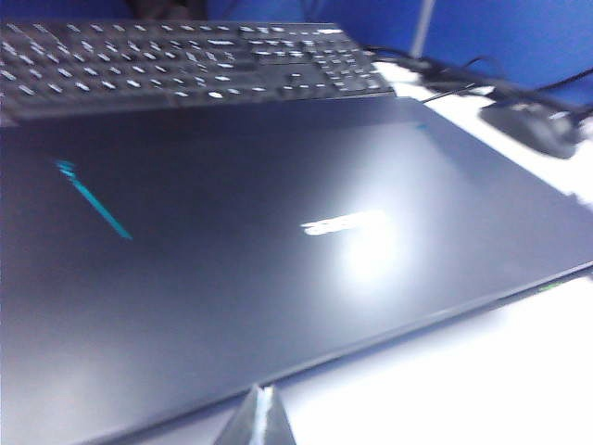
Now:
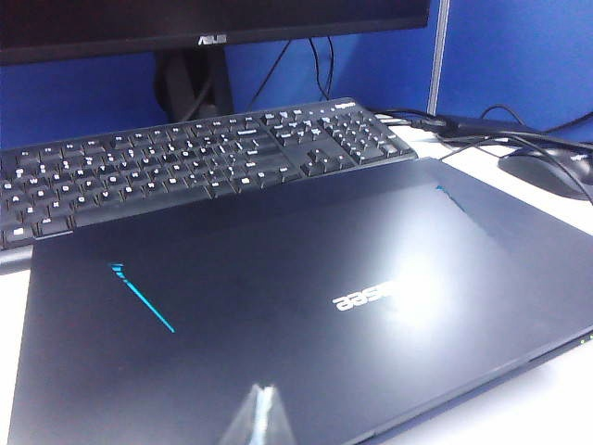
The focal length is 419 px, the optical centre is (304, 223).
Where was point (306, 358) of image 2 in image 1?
[268, 278]
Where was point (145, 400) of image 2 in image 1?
[91, 305]
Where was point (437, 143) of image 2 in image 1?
[420, 86]
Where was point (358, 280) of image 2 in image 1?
[331, 207]
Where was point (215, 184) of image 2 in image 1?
[182, 94]
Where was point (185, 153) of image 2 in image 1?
[150, 55]
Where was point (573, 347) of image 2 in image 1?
[530, 294]
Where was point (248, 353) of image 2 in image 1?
[207, 268]
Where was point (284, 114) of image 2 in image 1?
[263, 29]
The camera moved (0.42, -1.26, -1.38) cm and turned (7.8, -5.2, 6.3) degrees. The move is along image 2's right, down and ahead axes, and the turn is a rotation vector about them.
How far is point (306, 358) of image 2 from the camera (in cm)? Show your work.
In image 1: (268, 278)
Lens distortion: small
Without the rotation = (268, 278) rotated by (-7.8, 5.2, -6.3) degrees = (315, 339)
Shift in y = 339 - 358 = -19 px
Pixels from centre = 339 - 223 = 116 px
Depth = (focal length * move down - pixels from centre * move ahead) / shift = (419 * (-1.26) - 116 * (-1.38)) / (-19) = (-527.94 - (-160.08)) / (-19) = -367.86 / (-19) = 19.4 cm
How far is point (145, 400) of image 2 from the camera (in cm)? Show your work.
In image 1: (91, 305)
Lens distortion: small
Without the rotation = (91, 305) rotated by (-7.8, 5.2, -6.3) degrees = (143, 383)
Shift in y = 383 - 400 = -17 px
Pixels from centre = 383 - 223 = 160 px
Depth = (focal length * move down - pixels from centre * move ahead) / shift = (419 * (-1.26) - 160 * (-1.38)) / (-17) = (-527.94 - (-220.8)) / (-17) = -307.14 / (-17) = 18.1 cm
